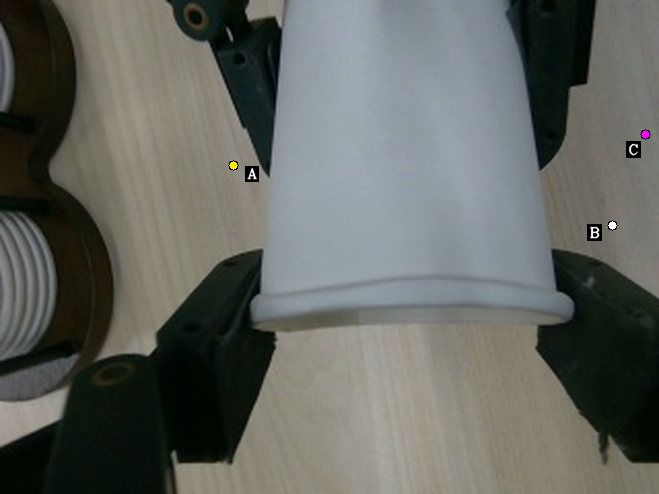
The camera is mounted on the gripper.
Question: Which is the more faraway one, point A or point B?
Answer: point A

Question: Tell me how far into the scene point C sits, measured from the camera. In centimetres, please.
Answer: 14.2

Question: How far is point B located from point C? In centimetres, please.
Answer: 3.2

